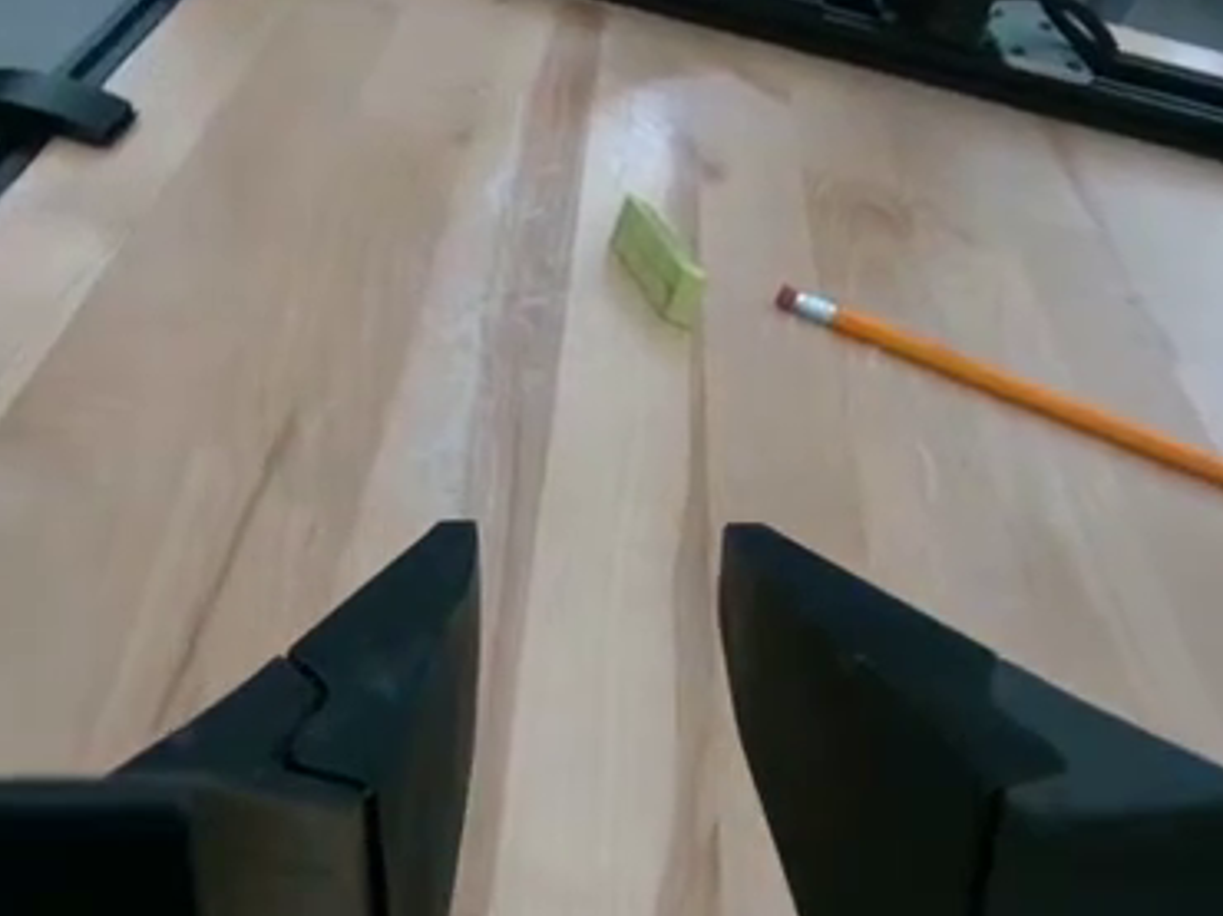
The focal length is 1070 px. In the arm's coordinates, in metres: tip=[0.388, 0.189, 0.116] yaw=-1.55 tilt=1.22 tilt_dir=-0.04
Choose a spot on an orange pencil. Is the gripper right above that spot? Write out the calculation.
Orange pencil: at (1052, 408)
Spot straight below the gripper: below the picture
Gap right in the picture ≈ 0.203 m
Gap up in the picture ≈ 0.199 m
Picture right, in the arm's axes = (cos(yaw), sin(yaw)) = (cos(-1.55), sin(-1.55)) = (0.021, -1.000)
Picture up, in the arm's axes = (-sin(yaw), cos(yaw)) = (1.000, 0.021)
Move = gap right × picture right + gap up × picture up = 0.203 × (0.021, -1.000) + 0.199 × (1.000, 0.021) = (0.203, -0.199) m
New position = tip + move = (0.388, 0.189) + (0.203, -0.199) = (0.591, -0.010) m
Distance to move = √(0.203² + (-0.199)²) = 0.284 m
Lined up (within 0.02 m)? 0.284 ≥ 0.02, so no
